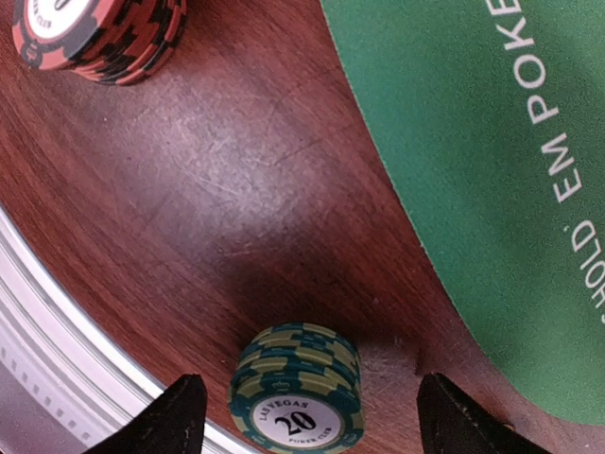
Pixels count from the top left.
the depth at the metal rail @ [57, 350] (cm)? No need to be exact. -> 12 centimetres.
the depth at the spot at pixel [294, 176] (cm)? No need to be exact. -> 8 centimetres.
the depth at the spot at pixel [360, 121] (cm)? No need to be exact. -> 8 centimetres.
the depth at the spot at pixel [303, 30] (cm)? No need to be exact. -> 7 centimetres.
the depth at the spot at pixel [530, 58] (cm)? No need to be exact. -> 6 centimetres.
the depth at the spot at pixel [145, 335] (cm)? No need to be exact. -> 11 centimetres.
